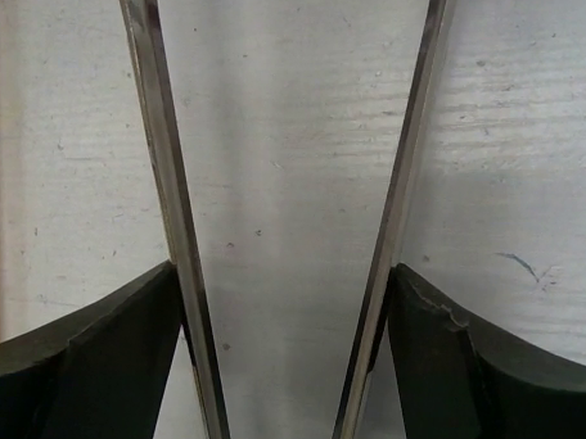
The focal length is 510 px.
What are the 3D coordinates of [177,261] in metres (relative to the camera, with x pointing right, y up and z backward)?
(-0.039, -0.014, -0.171)

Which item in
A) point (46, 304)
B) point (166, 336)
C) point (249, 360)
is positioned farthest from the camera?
point (46, 304)

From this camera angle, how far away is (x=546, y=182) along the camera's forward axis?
0.455ft

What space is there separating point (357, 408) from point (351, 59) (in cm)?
10.9

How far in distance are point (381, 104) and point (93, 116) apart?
3.99 inches

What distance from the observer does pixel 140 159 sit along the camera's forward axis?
6.88 inches

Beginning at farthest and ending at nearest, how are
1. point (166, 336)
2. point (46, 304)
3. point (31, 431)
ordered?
point (46, 304) > point (166, 336) > point (31, 431)

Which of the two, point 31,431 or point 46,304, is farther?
point 46,304

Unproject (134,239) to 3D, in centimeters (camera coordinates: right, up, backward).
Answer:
(-5.6, -0.7, -17.8)

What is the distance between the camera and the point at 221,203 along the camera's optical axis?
167mm

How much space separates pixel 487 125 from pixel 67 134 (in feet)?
0.469

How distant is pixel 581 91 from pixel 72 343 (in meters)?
0.138

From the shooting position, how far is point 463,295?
147 mm

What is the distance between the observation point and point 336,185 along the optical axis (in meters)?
0.156

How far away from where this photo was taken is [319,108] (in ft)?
0.511

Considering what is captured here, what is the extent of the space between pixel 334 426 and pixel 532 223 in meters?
0.088

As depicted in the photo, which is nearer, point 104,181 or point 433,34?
point 433,34

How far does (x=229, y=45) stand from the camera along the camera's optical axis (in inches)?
6.39

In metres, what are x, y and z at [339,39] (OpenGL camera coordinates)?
(0.014, 0.055, -0.152)

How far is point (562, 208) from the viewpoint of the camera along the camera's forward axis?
13.8 centimetres

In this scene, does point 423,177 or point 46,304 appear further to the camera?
point 46,304

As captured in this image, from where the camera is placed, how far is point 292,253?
162 mm

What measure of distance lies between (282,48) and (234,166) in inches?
1.59
